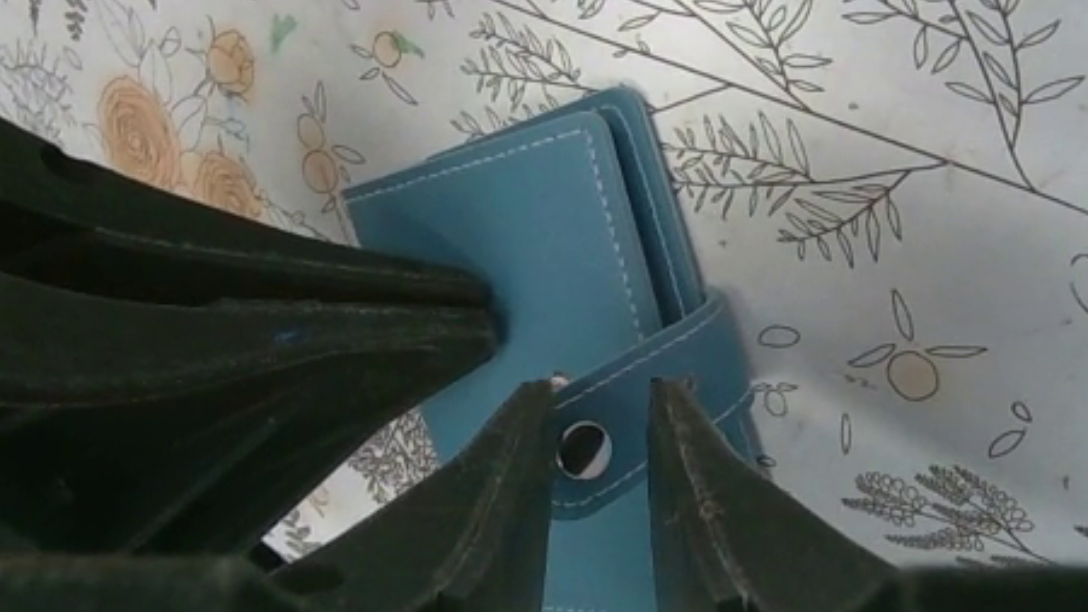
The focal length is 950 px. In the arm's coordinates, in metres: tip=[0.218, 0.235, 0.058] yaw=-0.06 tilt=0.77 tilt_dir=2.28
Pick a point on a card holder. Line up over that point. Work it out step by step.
Card holder: pixel (554, 206)
Spot straight below the gripper: (692, 339)
Gap right in the picture ≈ -0.029 m
Gap up in the picture ≈ 0.020 m
Picture right, in the arm's axes = (cos(yaw), sin(yaw)) = (cos(-0.06), sin(-0.06)) = (0.998, -0.060)
Picture up, in the arm's axes = (-sin(yaw), cos(yaw)) = (0.060, 0.998)
Move = gap right * picture right + gap up * picture up = -0.029 * (0.998, -0.060) + 0.020 * (0.060, 0.998) = (-0.028, 0.022) m
Goal = tip + move = (0.218, 0.235) + (-0.028, 0.022) = (0.190, 0.257) m
Length of the move = sqrt((-0.028)^2 + 0.022^2) = 0.036 m
Already lined up (within 0.02 m)? 0.036 >= 0.02, so no
